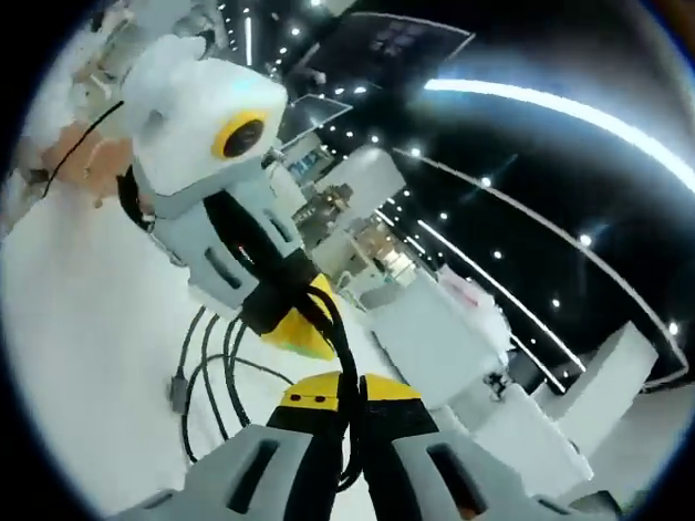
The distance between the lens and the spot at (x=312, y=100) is 72 centimetres.
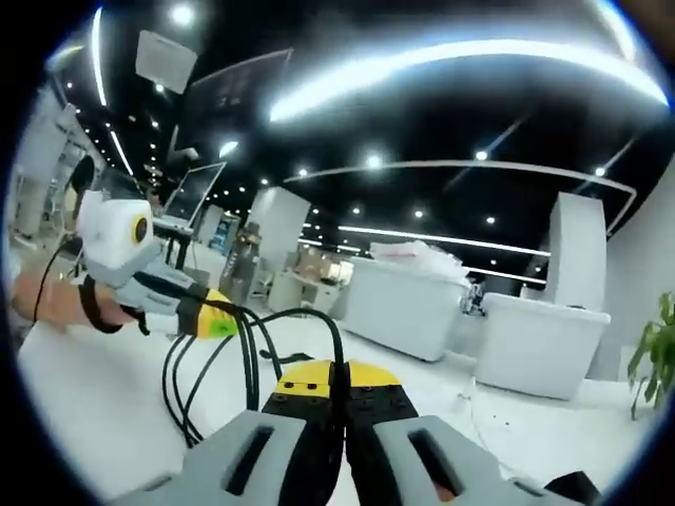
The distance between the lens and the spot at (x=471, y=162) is 235 centimetres.
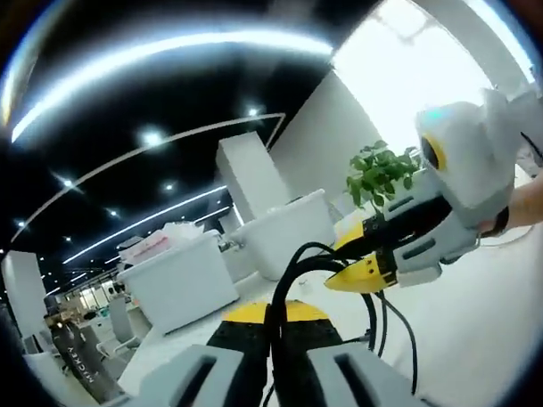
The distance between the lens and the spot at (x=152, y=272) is 51 centimetres.
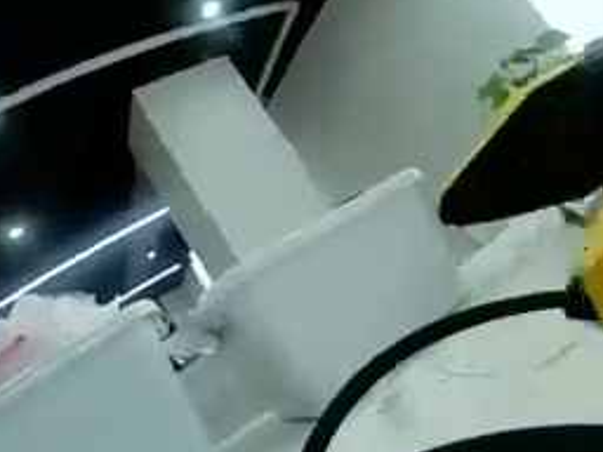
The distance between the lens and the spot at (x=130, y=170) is 444 centimetres.
